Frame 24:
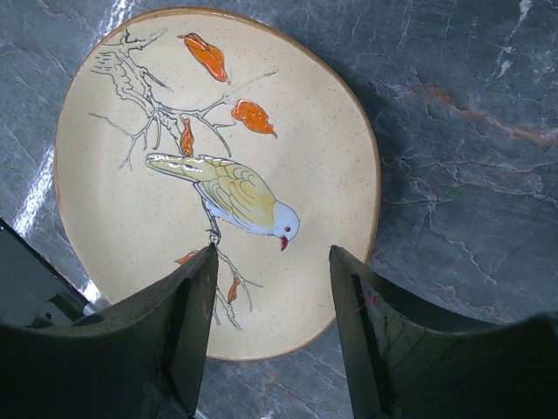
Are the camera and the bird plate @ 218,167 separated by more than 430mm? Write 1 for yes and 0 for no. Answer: 0
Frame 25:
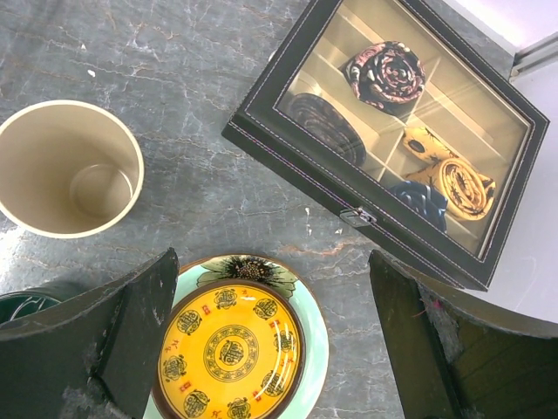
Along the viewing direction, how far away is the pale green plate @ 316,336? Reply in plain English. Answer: The range from the camera to the pale green plate @ 316,336 is 353mm.
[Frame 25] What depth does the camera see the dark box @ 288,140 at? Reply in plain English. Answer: The photo places the dark box @ 288,140 at a depth of 315mm.
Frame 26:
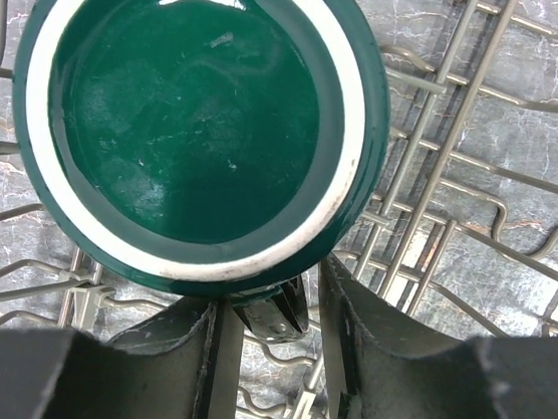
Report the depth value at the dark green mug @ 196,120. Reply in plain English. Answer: The distance between the camera and the dark green mug @ 196,120 comes out to 88mm.
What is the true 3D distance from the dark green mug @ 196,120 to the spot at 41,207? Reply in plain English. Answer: The spot at 41,207 lies at a distance from the dark green mug @ 196,120 of about 141mm.
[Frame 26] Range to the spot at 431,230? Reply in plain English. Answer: The estimated depth of the spot at 431,230 from the camera is 177mm.
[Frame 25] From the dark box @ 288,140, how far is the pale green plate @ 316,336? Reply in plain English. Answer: The dark box @ 288,140 and the pale green plate @ 316,336 are 201mm apart.
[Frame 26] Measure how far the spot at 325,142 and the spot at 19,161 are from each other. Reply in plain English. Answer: The spot at 325,142 and the spot at 19,161 are 169mm apart.
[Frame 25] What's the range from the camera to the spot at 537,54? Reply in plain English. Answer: The camera sees the spot at 537,54 at a depth of 542mm.
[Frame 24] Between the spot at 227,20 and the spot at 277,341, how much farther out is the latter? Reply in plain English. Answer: Taking the spot at 227,20 as the reference, the spot at 277,341 is farther away by 43mm.
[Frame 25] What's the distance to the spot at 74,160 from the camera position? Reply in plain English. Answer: The spot at 74,160 lies at roughly 297mm from the camera.
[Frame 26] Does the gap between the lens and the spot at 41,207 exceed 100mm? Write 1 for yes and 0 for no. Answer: 1
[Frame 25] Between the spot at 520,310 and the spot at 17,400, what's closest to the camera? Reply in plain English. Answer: Between the spot at 520,310 and the spot at 17,400, the one more in the foreground is the spot at 17,400.
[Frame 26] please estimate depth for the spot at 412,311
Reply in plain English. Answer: Relative to the camera, the spot at 412,311 sits at a depth of 184mm.
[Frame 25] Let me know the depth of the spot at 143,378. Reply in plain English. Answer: The spot at 143,378 has a depth from the camera of 110mm.
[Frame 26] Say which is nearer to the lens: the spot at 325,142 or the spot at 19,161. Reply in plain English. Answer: In the comparison between the spot at 325,142 and the spot at 19,161, the closer to the camera is the spot at 325,142.
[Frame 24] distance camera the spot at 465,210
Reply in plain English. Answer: In camera coordinates, the spot at 465,210 has a depth of 180mm.
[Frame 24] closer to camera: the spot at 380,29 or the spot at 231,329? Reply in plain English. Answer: Weighing the spot at 380,29 against the spot at 231,329 for camera distance, the nearer is the spot at 380,29.
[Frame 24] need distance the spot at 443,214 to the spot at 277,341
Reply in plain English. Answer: In the real scene, the spot at 443,214 and the spot at 277,341 are separated by 120mm, point to point.
